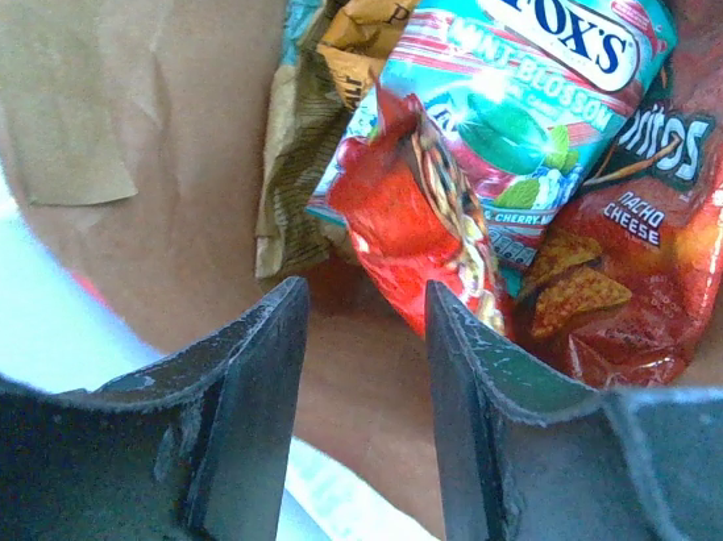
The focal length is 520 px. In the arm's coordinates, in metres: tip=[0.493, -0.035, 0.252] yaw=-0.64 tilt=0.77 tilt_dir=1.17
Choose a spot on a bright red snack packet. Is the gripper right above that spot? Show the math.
Bright red snack packet: pixel (410, 208)
Spot straight below the gripper: (421, 262)
Error right in the picture ≈ -0.005 m
Error up in the picture ≈ 0.020 m
Picture right, in the arm's axes = (cos(yaw), sin(yaw)) = (cos(-0.64), sin(-0.64)) = (0.802, -0.597)
Picture up, in the arm's axes = (-sin(yaw), cos(yaw)) = (0.597, 0.802)
Move = error right × picture right + error up × picture up = -0.005 × (0.802, -0.597) + 0.020 × (0.597, 0.802) = (0.008, 0.019) m
Goal = tip + move = (0.493, -0.035) + (0.008, 0.019) = (0.501, -0.016) m
Length of the move = √(0.008² + 0.019²) = 0.021 m
Lined up (within 0.02 m)? 0.021 ≥ 0.02, so no
